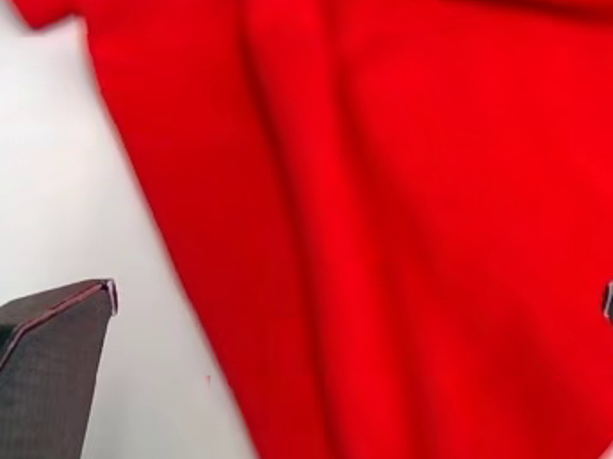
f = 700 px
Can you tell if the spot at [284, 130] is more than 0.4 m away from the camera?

no

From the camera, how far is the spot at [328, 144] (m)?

0.210 m

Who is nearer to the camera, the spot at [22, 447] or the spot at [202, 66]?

the spot at [22, 447]

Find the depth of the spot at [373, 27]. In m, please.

0.248 m

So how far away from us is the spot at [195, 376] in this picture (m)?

0.176 m

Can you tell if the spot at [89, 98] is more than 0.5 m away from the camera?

no

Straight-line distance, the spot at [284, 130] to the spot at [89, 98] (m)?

0.071 m

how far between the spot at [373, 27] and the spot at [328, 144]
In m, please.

0.063 m

